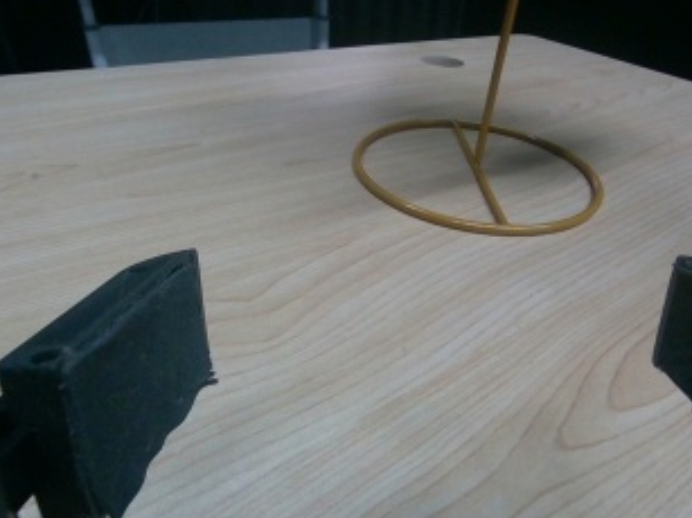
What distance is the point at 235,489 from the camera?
140 millimetres

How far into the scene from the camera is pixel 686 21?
1.26m

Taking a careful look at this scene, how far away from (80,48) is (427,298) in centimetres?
173.9

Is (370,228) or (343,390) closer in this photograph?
(343,390)

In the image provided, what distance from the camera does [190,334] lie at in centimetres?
8.7

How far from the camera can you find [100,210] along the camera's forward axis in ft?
0.85

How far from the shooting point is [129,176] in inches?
11.40

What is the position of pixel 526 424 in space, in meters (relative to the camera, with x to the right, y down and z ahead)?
(0.060, 0.055, 0.159)

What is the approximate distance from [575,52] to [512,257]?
21.27 inches

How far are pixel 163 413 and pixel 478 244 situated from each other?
19.5 cm

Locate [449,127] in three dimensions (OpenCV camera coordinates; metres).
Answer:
(0.082, -0.103, 0.377)

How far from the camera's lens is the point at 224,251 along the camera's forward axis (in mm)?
233

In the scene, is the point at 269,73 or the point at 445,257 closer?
the point at 445,257

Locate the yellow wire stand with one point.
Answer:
[478, 176]

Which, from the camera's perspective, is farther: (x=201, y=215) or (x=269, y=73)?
(x=269, y=73)

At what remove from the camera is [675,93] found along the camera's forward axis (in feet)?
1.65

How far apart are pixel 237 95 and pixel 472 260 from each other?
0.27 meters

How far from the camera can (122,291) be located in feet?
0.25
